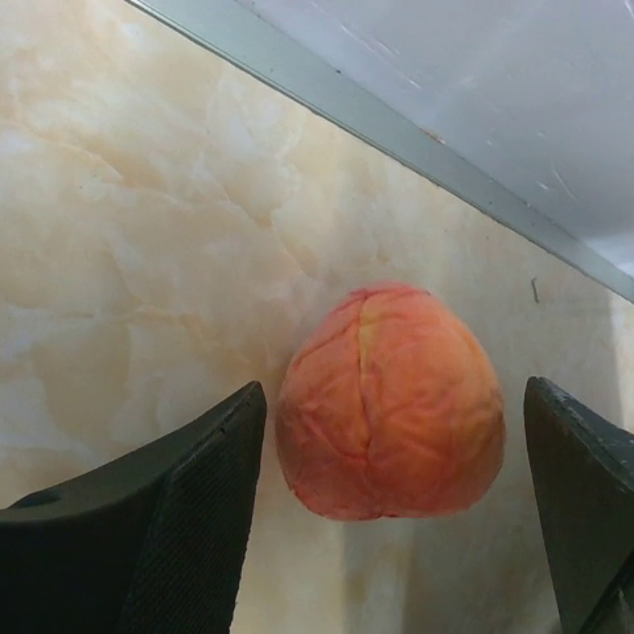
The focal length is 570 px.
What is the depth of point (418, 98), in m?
0.25
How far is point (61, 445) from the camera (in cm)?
12.2
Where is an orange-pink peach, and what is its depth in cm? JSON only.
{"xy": [390, 403], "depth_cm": 12.5}
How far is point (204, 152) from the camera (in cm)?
15.5
